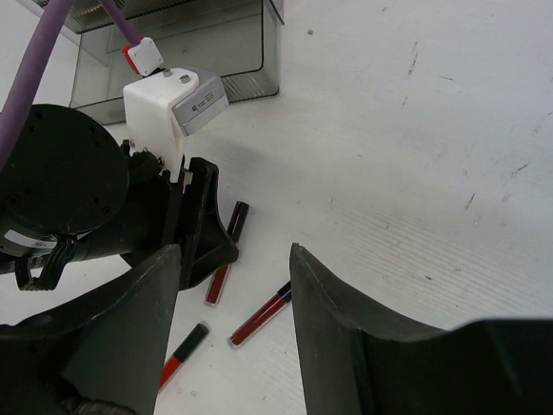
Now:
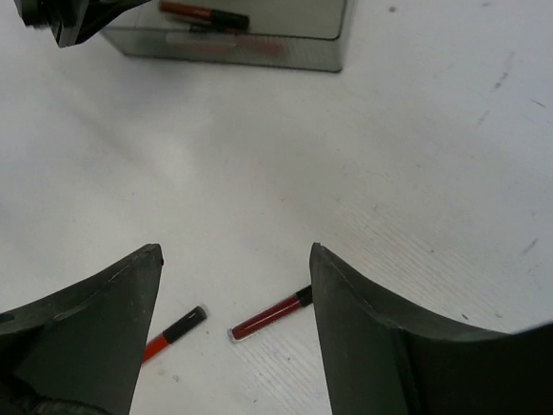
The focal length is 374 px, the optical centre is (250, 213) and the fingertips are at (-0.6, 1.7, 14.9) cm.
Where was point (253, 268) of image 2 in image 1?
[239, 279]
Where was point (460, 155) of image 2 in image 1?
[392, 138]
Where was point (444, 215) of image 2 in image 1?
[391, 193]
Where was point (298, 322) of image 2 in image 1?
[286, 317]
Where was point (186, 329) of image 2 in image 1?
[192, 347]
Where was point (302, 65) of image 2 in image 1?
[245, 96]
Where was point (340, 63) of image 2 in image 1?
[275, 86]
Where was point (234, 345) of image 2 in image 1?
[236, 351]
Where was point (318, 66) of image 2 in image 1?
[258, 93]
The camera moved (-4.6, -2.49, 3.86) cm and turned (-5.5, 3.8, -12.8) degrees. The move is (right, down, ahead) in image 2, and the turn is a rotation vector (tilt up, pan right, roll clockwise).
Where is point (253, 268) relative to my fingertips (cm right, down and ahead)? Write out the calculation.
In image 1: (239, 279)
Lens distortion: small
Without the rotation = (239, 279) rotated by (5.5, -3.8, 12.8) degrees = (204, 236)
Shift in x = 204 − 253 = -49 px
Pixels from centre = 204 − 250 = -46 px
Depth = (focal length × move right − pixels from centre × move ahead) ÷ shift = (374 × (-4.6) − (-46) × 3.86) ÷ (-49) = (-1720.4 − (-177.56)) ÷ (-49) = -1542.84 ÷ (-49) = 31.5 cm
Right of the camera = (x − centre x) × depth ÷ focal length = (253 − 250) × 31.5 ÷ 374 = 0.3 cm
Down from the camera = (y − centre y) × depth ÷ focal length = (268 − 213) × 31.5 ÷ 374 = 4.6 cm
From the fingertips = (right, down, depth) − fingertips = (0.3, 4.6, 31.5) − (-0.6, 1.7, 14.9) = (0.9, 2.9, 16.6) cm
Between the fingers? no
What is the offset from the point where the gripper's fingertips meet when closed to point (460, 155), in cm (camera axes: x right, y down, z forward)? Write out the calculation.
In image 1: (392, 138)
Lens distortion: small
Without the rotation = (392, 138) rotated by (5.5, -3.8, 12.8) degrees = (384, 133)
Shift in x = 384 − 460 = -76 px
Pixels from centre = 384 − 250 = 134 px
Depth = (focal length × move right − pixels from centre × move ahead) ÷ shift = (374 × (-4.6) − 134 × 3.86) ÷ (-76) = (-1720.4 − 517.24) ÷ (-76) = -2237.64 ÷ (-76) = 29.4 cm
Right of the camera = (x − centre x) × depth ÷ focal length = (460 − 250) × 29.4 ÷ 374 = 16.5 cm
Down from the camera = (y − centre y) × depth ÷ focal length = (155 − 213) × 29.4 ÷ 374 = -4.6 cm
From the fingertips = (right, down, depth) − fingertips = (16.5, -4.6, 29.4) − (-0.6, 1.7, 14.9) = (17.1, -6.3, 14.5) cm
Between the fingers? no
